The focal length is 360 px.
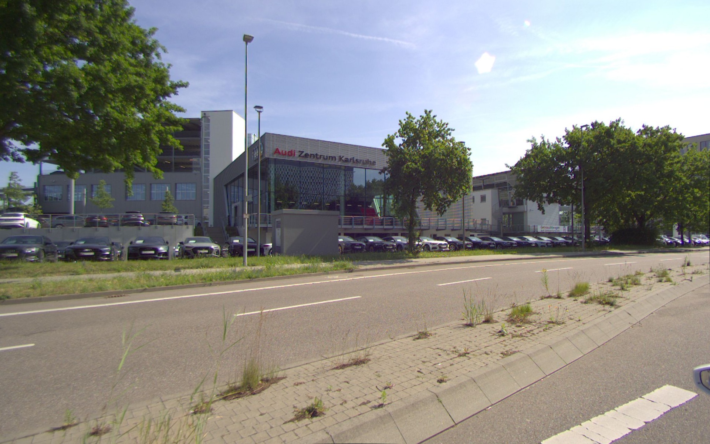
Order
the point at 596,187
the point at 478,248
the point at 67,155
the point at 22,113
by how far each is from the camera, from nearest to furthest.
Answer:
1. the point at 22,113
2. the point at 67,155
3. the point at 478,248
4. the point at 596,187

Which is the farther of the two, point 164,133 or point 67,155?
point 67,155

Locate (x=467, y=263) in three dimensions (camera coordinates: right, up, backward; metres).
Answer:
(5.10, -1.76, -16.92)

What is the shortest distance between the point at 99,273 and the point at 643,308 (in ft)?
47.9

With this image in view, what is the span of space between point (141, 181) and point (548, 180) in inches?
2699

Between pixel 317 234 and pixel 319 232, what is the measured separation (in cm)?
21

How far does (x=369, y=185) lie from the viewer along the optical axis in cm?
6204

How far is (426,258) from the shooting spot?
19402 mm

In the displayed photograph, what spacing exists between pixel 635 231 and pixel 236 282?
44.4 meters

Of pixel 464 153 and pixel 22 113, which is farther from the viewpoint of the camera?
pixel 464 153

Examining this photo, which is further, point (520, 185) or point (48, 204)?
point (48, 204)

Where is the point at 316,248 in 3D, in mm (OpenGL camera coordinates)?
(-2539, -1441, -22541)

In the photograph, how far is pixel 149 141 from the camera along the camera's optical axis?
1357 cm

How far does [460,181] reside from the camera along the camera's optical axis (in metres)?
21.5

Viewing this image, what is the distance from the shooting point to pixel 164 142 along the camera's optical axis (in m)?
13.4

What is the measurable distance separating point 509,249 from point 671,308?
795 inches

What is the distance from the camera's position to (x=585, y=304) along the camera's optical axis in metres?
6.10

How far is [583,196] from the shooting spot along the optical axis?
1221 inches

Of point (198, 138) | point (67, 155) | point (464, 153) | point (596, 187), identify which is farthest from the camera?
point (198, 138)

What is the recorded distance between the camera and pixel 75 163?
15.3 meters

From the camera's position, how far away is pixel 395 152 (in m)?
23.3

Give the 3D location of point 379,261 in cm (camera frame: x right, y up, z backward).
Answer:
(108, -173, -1765)

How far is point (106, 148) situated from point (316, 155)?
26151 millimetres
